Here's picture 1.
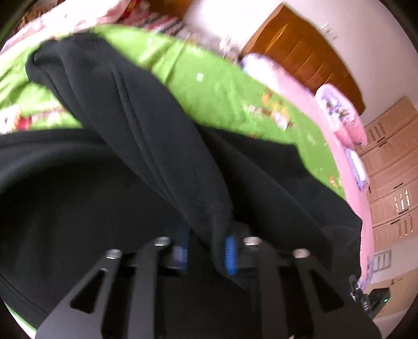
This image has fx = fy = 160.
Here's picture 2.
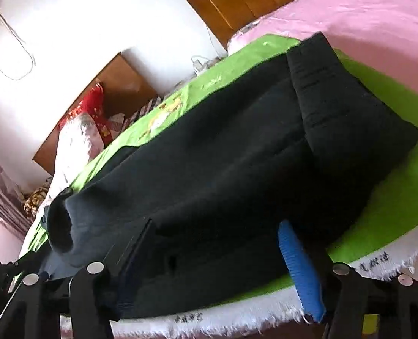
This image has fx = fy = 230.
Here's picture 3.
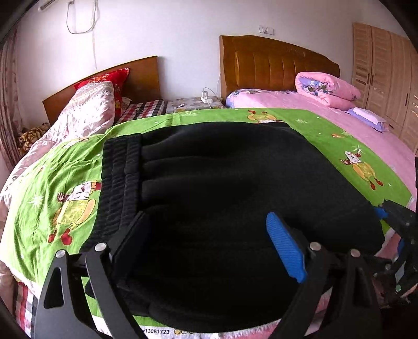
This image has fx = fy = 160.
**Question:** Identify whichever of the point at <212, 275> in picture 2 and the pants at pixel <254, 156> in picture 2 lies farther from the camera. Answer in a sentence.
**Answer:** The farther one is the pants at pixel <254, 156> in picture 2.

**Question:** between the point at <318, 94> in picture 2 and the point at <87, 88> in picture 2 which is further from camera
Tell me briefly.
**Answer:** Probably the point at <87, 88> in picture 2.

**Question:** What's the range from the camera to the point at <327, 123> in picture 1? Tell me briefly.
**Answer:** Somewhere near 106 cm.

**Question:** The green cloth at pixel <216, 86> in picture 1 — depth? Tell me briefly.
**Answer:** 26 cm.

